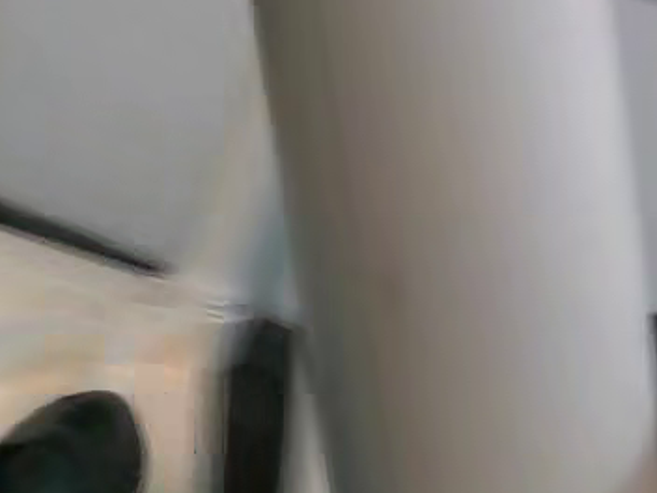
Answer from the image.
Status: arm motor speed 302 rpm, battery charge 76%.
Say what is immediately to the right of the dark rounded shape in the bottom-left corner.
A dark upright strip is to the right of the dark rounded shape.
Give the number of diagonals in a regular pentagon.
Five diagonals
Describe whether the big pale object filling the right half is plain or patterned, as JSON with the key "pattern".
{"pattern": "plain"}
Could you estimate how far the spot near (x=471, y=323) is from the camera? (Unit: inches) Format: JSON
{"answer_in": 2.6}
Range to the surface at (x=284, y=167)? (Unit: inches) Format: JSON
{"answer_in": 3.0}
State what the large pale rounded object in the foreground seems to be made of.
It seems to be made of smooth plastic or painted metal, though the blur makes it hard to be certain.
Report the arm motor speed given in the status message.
The arm motor speed is 302 rpm.
